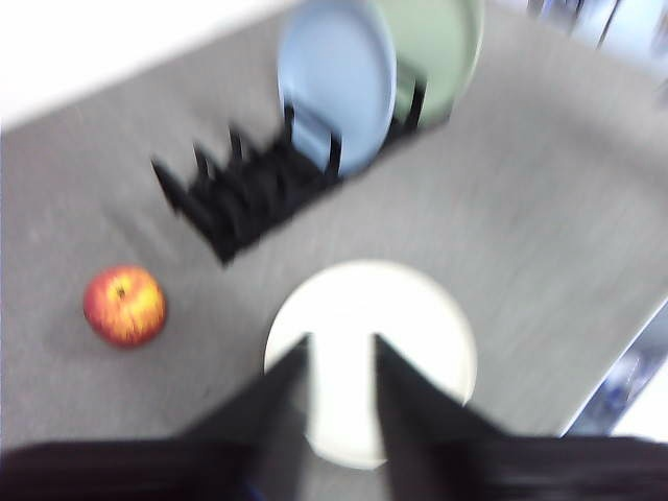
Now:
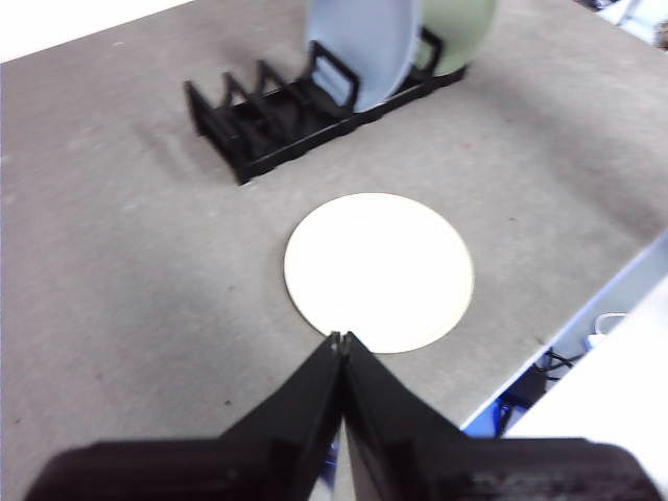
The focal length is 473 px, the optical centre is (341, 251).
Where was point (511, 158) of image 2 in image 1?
[504, 211]
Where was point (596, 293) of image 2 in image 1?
[609, 364]
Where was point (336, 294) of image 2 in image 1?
[326, 391]
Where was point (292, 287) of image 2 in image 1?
hidden
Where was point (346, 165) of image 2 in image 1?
[328, 233]
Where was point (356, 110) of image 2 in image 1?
[340, 174]
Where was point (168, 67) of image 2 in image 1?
[136, 137]
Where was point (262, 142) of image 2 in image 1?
[242, 217]
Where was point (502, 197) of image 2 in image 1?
[498, 258]
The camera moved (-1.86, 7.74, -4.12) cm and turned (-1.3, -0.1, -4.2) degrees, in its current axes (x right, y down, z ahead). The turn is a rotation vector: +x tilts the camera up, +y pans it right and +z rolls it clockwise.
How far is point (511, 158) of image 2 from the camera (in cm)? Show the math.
Same point in image 1: (504, 211)
Lens distortion: small
Corrected for the turn = (504, 211) rotated by (1.3, 0.1, 4.2) degrees = (508, 212)
Shift in y = 212 - 158 = 54 px
Pixels from centre = 212 - 251 = -39 px
Depth = (focal length × move down - pixels from centre × move ahead) / shift = (473 × 7.74 - (-39) × (-4.12)) / 54 = (3661.02 - 160.68) / 54 = 3500.34 / 54 = 64.8 cm
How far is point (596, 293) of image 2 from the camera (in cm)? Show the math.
Same point in image 1: (609, 364)
Lens distortion: small
Corrected for the turn = (609, 364) rotated by (1.3, 0.1, 4.2) degrees = (600, 372)
Shift in y = 372 - 293 = 79 px
Pixels from centre = 372 - 251 = 121 px
Depth = (focal length × move down - pixels from centre × move ahead) / shift = (473 × 7.74 - 121 × (-4.12)) / 79 = (3661.02 - (-498.52)) / 79 = 4159.54 / 79 = 52.7 cm
